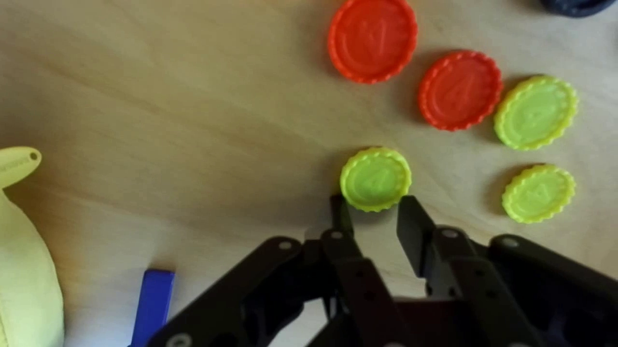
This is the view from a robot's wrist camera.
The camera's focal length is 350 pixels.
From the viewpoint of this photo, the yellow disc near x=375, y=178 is 15.9 cm away.
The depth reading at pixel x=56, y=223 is 16.8 cm.
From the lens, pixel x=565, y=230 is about 19.2 cm away.
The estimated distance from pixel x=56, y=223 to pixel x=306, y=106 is 13.1 cm.
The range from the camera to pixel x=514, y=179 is 16.9 cm.
